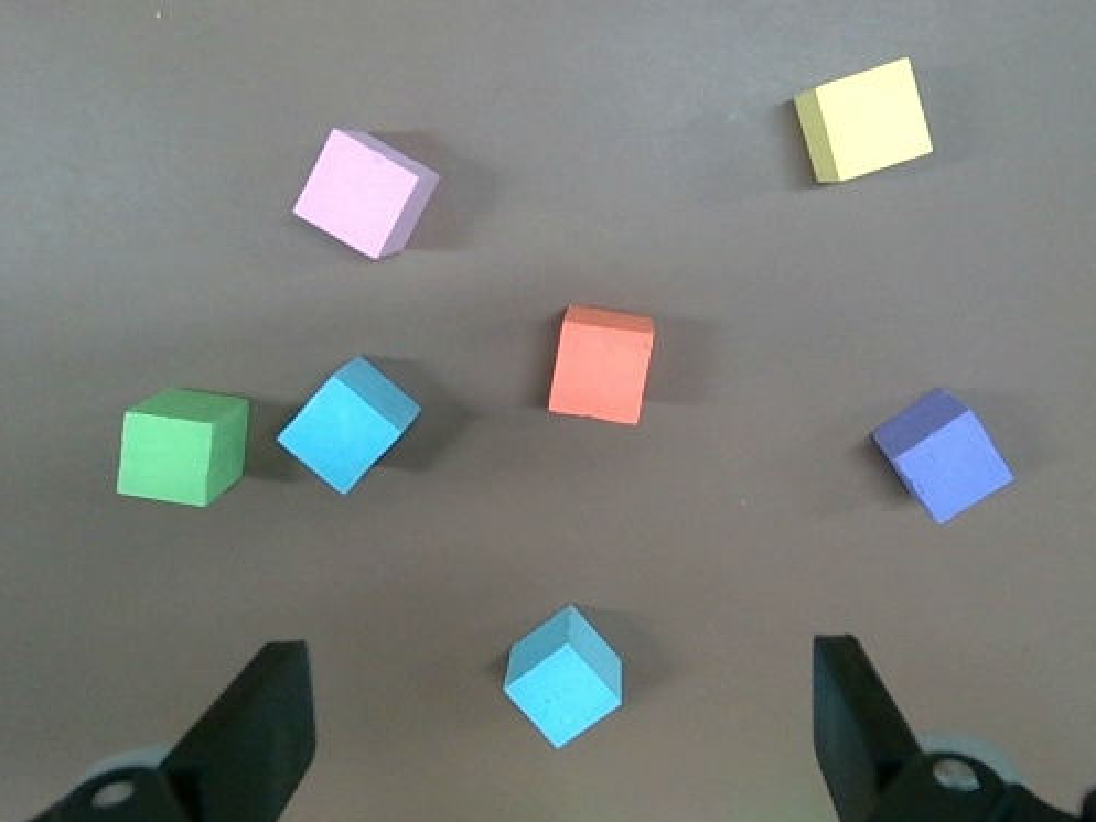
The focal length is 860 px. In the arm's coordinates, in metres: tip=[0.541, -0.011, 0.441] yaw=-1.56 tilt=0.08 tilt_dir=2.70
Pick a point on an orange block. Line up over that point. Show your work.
Orange block: at (603, 355)
Going straight down, the gripper lands at: (619, 307)
Offset right in the picture ≈ -0.009 m
Offset up in the picture ≈ -0.023 m
Picture right, in the arm's axes = (cos(yaw), sin(yaw)) = (cos(-1.56), sin(-1.56)) = (0.011, -1.000)
Picture up, in the arm's axes = (-sin(yaw), cos(yaw)) = (1.000, 0.011)
Move = offset right × picture right + offset up × picture up = -0.009 × (0.011, -1.000) + (-0.023) × (1.000, 0.011) = (-0.023, 0.009) m
Target = tip + move = (0.541, -0.011) + (-0.023, 0.009) = (0.518, -0.002) m
Distance to move = √((-0.023)² + 0.009²) = 0.025 m
Already lined up (within 0.02 m)? 0.025 ≥ 0.02, so no
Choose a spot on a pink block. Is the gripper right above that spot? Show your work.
Pink block: at (367, 192)
Going straight down, the gripper lands at: (619, 307)
Offset right in the picture ≈ -0.153 m
Offset up in the picture ≈ 0.083 m
Picture right, in the arm's axes = (cos(yaw), sin(yaw)) = (cos(-1.56), sin(-1.56)) = (0.011, -1.000)
Picture up, in the arm's axes = (-sin(yaw), cos(yaw)) = (1.000, 0.011)
Move = offset right × picture right + offset up × picture up = -0.153 × (0.011, -1.000) + 0.083 × (1.000, 0.011) = (0.081, 0.154) m
Target = tip + move = (0.541, -0.011) + (0.081, 0.154) = (0.622, 0.143) m
Distance to move = √(0.081² + 0.154²) = 0.174 m
Lined up (within 0.02 m)? 0.174 ≥ 0.02, so no
